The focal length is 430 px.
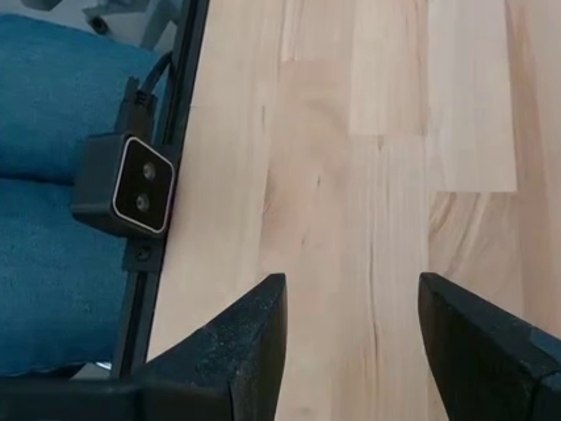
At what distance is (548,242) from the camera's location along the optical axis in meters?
0.20

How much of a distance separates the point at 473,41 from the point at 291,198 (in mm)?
146

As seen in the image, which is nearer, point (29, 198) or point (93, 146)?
point (93, 146)

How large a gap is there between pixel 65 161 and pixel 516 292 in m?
0.41

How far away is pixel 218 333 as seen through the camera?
0.07 meters

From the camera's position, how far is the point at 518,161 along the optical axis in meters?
0.22

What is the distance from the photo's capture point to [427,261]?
0.21m

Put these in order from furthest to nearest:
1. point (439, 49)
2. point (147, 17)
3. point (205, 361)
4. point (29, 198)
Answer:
1. point (147, 17)
2. point (29, 198)
3. point (439, 49)
4. point (205, 361)

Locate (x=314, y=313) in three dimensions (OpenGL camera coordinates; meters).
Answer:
(0.018, -0.054, -0.220)

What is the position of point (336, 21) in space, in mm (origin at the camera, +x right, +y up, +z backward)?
(37, 122, -275)

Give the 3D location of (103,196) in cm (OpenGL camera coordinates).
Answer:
(-8.4, 0.6, -21.0)

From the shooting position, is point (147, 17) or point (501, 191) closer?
point (501, 191)

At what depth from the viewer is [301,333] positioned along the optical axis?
21.8cm

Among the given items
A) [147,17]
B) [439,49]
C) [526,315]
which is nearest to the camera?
[526,315]

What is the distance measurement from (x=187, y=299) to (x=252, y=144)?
9.8 centimetres

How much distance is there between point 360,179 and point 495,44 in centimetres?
11.7

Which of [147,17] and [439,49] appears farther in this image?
[147,17]

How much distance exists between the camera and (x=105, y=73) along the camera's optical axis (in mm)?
438

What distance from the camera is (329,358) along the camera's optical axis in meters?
0.21

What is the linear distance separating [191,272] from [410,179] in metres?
0.13

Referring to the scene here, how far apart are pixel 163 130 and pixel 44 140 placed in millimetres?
217

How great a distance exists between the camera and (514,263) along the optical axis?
204mm

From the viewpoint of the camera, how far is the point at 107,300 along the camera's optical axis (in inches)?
15.63
